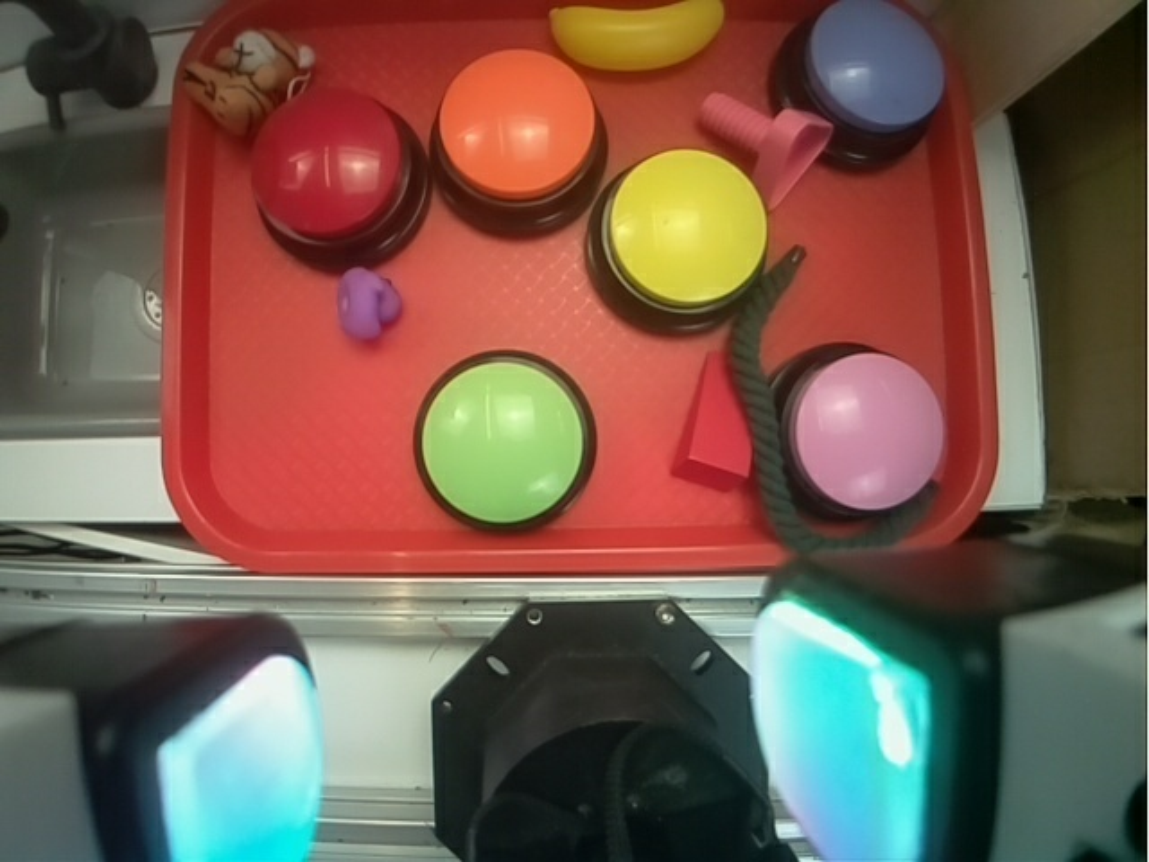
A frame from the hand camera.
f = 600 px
The estimated width of the toy at (x=370, y=304) is 2.9 cm.
Measured point to point, the purple button at (x=866, y=70) and the toy at (x=370, y=304) are 26.5 cm apart.
